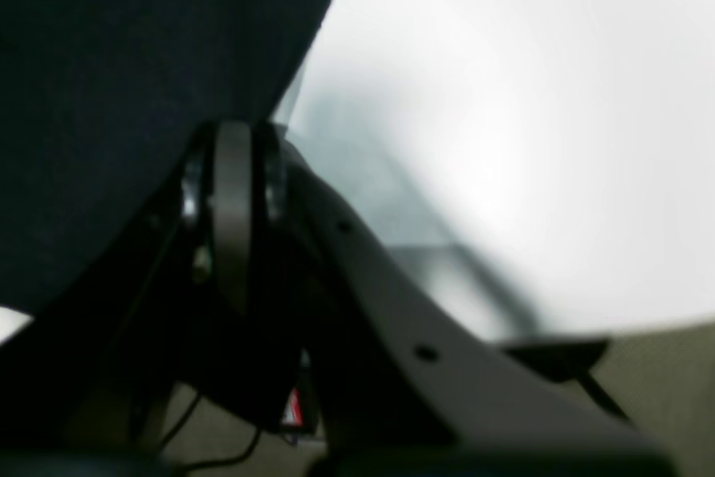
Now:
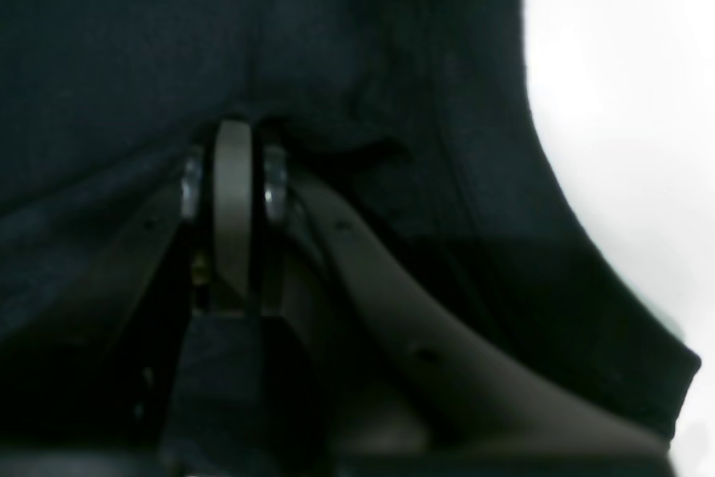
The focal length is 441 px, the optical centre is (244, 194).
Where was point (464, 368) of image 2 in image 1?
on the gripper
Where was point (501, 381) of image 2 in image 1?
on the gripper
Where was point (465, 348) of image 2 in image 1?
on the gripper
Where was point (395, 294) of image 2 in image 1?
on the gripper
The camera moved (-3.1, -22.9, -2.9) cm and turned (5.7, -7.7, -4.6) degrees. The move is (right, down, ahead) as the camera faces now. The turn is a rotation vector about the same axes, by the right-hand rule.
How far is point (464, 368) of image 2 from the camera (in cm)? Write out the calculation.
In image 1: it moves with the camera, so can't triangulate
Depth by eye ≈ 5.5 cm
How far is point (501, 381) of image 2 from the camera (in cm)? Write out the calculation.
In image 1: it moves with the camera, so can't triangulate
Depth by eye ≈ 5.3 cm
